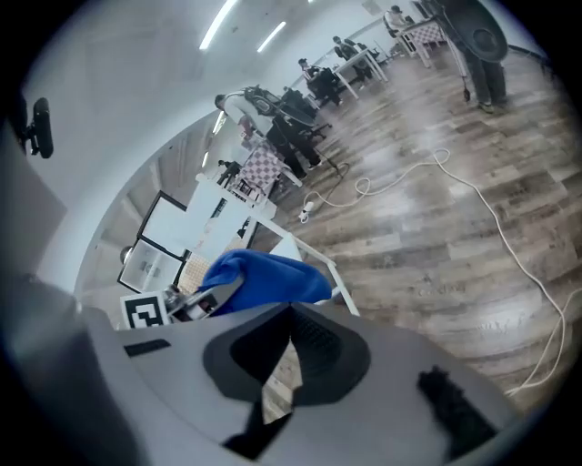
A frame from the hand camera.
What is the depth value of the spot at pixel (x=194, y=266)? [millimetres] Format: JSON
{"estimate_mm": 763}
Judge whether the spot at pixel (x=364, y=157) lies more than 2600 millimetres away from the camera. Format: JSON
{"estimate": false}
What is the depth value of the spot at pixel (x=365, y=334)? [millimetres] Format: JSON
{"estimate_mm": 58}
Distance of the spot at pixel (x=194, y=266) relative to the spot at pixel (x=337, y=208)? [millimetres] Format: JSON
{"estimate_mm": 1145}
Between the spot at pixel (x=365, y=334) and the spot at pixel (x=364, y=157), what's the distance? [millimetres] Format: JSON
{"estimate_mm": 1492}
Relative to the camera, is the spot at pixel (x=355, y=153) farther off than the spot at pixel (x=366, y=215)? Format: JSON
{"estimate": true}
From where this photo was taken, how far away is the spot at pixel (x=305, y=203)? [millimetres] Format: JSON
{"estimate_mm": 1547}
